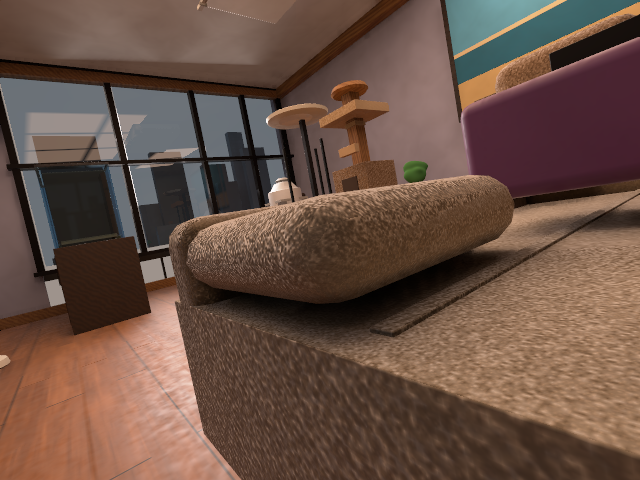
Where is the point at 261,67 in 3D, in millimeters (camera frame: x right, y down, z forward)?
(-893, -2634, 5016)

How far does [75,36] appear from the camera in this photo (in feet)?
11.665

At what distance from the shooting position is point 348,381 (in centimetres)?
27.1

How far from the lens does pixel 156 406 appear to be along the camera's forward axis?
1.218 m

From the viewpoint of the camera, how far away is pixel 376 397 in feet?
0.813

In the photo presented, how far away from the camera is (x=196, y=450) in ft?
3.017

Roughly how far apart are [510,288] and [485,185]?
19.3 centimetres

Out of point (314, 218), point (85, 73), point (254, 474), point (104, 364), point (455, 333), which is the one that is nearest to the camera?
point (455, 333)

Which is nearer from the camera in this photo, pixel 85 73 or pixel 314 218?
pixel 314 218

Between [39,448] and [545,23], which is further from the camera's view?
[545,23]

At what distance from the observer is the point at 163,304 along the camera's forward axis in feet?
10.928

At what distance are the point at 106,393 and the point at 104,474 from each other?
0.626m

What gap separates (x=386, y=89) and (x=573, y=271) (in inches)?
172.24

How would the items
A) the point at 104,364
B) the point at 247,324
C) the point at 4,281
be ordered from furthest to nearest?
the point at 4,281 > the point at 104,364 > the point at 247,324

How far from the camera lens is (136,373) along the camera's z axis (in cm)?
158.5

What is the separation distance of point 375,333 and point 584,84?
0.573 meters

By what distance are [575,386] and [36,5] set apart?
457.0cm

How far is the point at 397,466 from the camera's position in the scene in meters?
0.244

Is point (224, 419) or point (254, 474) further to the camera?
point (224, 419)

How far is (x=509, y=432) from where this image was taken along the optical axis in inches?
6.74

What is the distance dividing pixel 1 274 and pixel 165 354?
130.71 inches

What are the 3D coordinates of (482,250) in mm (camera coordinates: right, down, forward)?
(303, 20, 612)

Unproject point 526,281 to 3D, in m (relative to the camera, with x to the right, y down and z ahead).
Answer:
(0.238, 0.048, 0.379)
